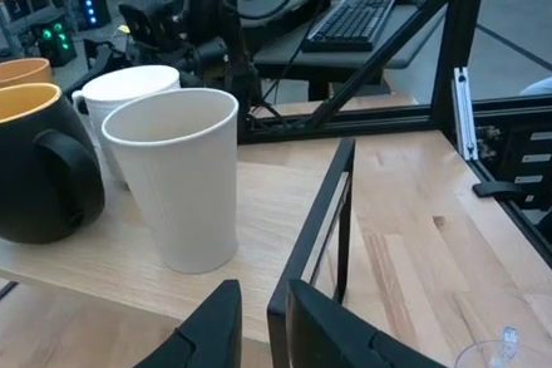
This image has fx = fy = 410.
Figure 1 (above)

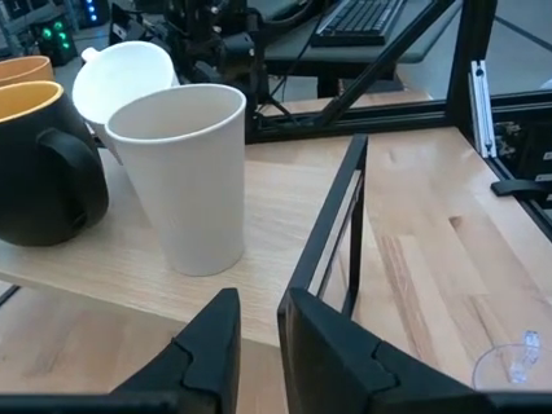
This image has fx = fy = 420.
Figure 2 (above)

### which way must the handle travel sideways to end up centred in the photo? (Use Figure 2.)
right

